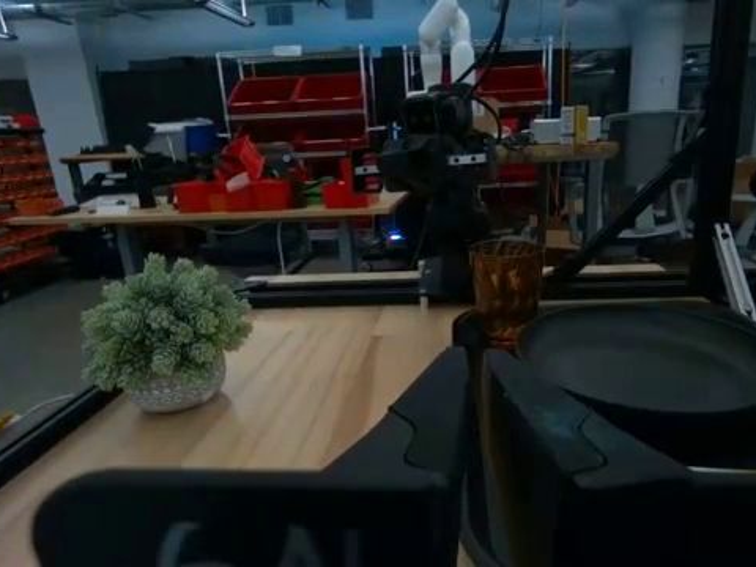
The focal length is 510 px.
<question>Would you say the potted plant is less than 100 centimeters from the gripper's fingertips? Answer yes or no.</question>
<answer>Yes.</answer>
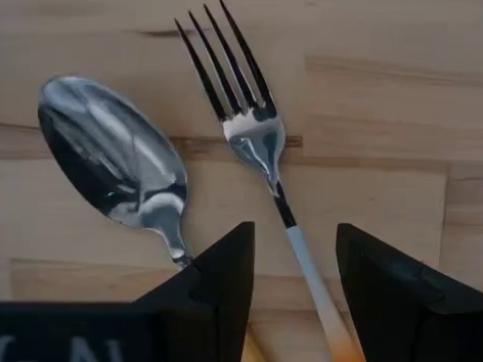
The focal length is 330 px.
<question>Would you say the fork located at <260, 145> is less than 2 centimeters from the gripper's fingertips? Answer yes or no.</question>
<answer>No.</answer>
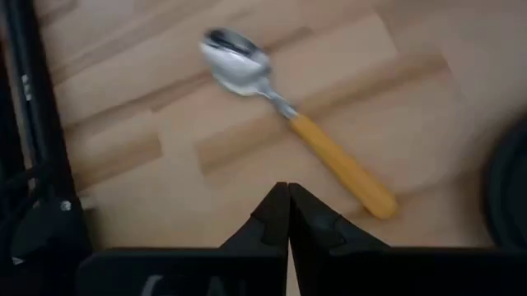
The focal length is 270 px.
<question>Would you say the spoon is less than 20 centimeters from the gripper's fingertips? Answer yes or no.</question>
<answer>Yes.</answer>
